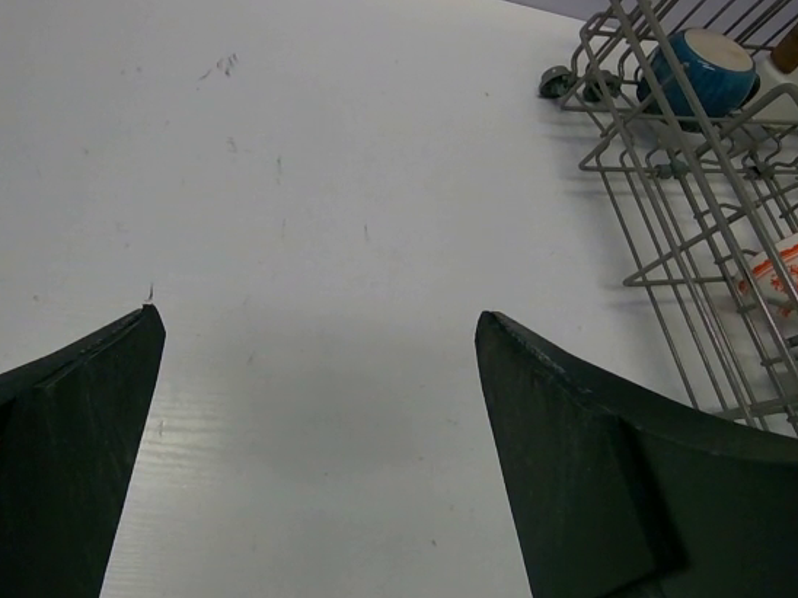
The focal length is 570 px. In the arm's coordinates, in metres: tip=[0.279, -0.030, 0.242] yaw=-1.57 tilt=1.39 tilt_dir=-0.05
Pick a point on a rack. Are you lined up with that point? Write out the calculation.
Rack: pixel (706, 191)
Where the gripper would land if lowered vertically: (231, 459)
Gap right in the picture ≈ 0.275 m
Gap up in the picture ≈ 0.159 m
Picture right, in the arm's axes = (cos(yaw), sin(yaw)) = (cos(-1.57), sin(-1.57)) = (0.001, -1.000)
Picture up, in the arm's axes = (-sin(yaw), cos(yaw)) = (1.000, 0.001)
Move = gap right × picture right + gap up × picture up = 0.275 × (0.001, -1.000) + 0.159 × (1.000, 0.001) = (0.159, -0.275) m
Target = tip + move = (0.279, -0.030) + (0.159, -0.275) = (0.438, -0.305) m
Length of the move = √(0.159² + (-0.275)²) = 0.318 m
Lined up (within 0.02 m)? 0.318 ≥ 0.02, so no
